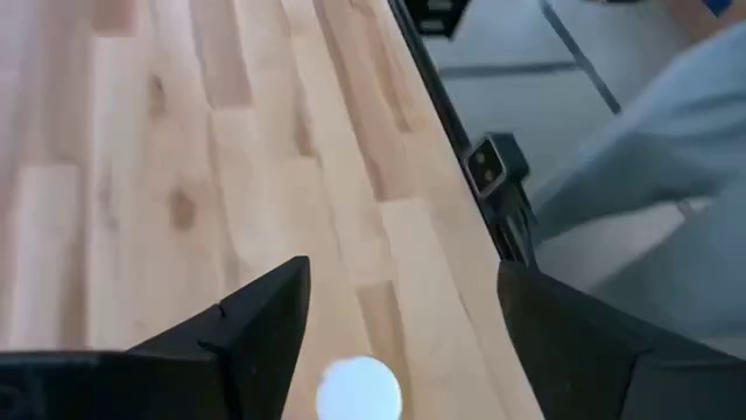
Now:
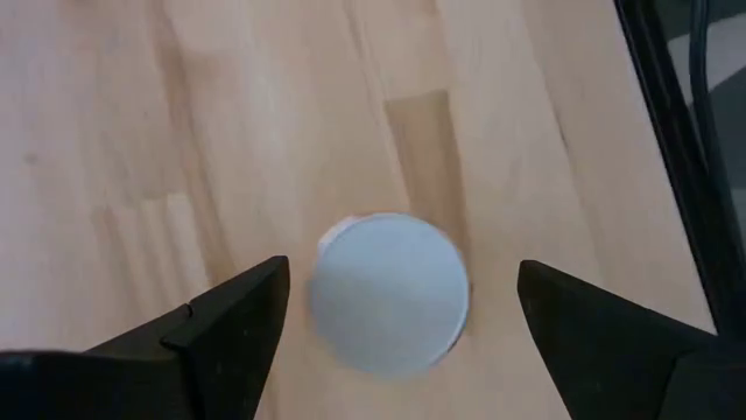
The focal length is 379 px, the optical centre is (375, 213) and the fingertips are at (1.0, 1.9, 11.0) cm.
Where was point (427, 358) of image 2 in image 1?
out of view
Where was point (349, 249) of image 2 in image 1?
[339, 385]
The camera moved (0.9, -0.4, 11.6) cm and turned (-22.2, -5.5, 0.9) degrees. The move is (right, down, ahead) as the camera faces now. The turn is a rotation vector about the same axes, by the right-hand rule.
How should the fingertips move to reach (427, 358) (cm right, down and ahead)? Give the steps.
In image 1: out of view, so can't triangulate
Depth by eye ≈ 10.5 cm
Right of the camera = (x − centre x) × depth / focal length = (427 − 375) × 10.5 / 379 = 1.4 cm
Down from the camera = (y − centre y) × depth / focal length = (358 − 213) × 10.5 / 379 = 4.0 cm
Offset = (right, down, depth) − fingertips = (1.4, 4.0, 10.5) − (1.0, 1.9, 11.0) = (0.4, 2.1, -0.5) cm
Between the fingers? no
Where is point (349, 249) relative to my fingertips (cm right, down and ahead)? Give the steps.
In image 1: (339, 385)
Lens distortion: small
Corrected for the turn = (339, 385) rotated by (22.2, 5.5, -0.9) degrees = (379, 227)
Parallax in x = 379 − 349 = 30 px
Pixels from centre = 379 − 375 = 4 px
Depth = (focal length × move right − pixels from centre × move ahead) / parallax = (379 × 0.9 − 4 × 11.6) / 30 = (341.1 − 46.4) / 30 = 294.7 / 30 = 9.8 cm
Right of the camera = (x − centre x) × depth / focal length = (349 − 375) × 9.8 / 379 = -0.7 cm
Down from the camera = (y − centre y) × depth / focal length = (249 − 213) × 9.8 / 379 = 0.9 cm
Offset = (right, down, depth) − fingertips = (-0.7, 0.9, 9.8) − (1.0, 1.9, 11.0) = (-1.7, -1.0, -1.2) cm
Between the fingers? maybe
